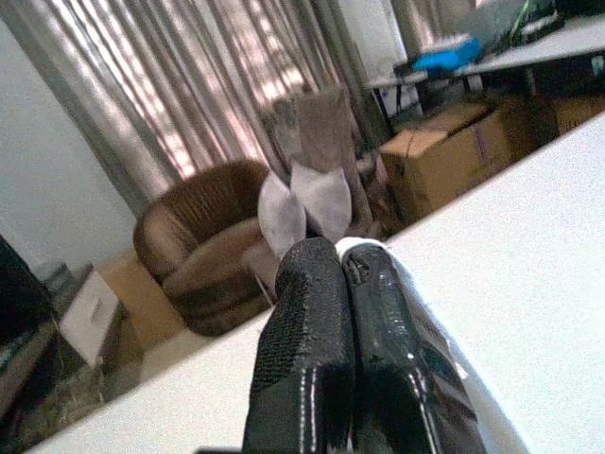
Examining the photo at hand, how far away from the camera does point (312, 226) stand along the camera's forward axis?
4.143 ft

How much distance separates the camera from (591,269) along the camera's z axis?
0.393m

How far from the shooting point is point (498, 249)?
1.583 feet

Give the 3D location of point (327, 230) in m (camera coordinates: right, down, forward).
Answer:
(0.069, -0.001, 1.232)

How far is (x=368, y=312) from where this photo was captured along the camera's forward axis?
2.72 inches

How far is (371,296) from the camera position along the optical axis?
2.83 inches

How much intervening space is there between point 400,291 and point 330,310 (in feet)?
0.047

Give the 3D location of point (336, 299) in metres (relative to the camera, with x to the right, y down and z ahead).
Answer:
(0.005, 0.013, 0.071)

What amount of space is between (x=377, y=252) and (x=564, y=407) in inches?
11.85

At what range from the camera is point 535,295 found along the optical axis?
0.394m

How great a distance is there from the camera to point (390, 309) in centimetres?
6.8

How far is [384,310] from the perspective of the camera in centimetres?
6.8

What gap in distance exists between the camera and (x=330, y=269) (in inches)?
3.15

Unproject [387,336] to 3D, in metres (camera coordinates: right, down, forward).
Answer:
(0.013, 0.017, 0.063)
